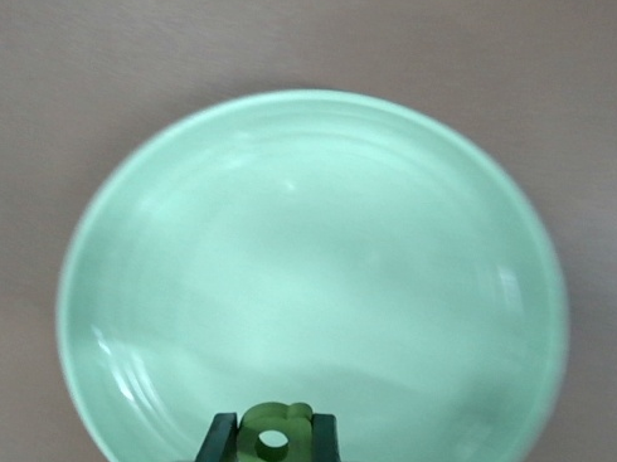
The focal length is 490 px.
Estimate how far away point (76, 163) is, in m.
0.20
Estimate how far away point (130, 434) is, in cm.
21.6
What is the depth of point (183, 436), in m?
0.23
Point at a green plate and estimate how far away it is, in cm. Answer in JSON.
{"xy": [320, 248], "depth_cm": 20.6}
